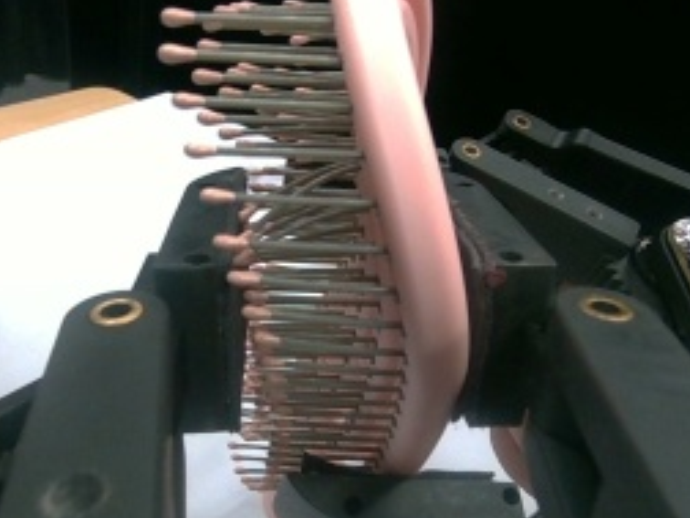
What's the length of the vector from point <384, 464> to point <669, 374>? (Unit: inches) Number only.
1.8
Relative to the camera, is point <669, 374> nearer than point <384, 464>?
Yes.
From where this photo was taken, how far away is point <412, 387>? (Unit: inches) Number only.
3.3
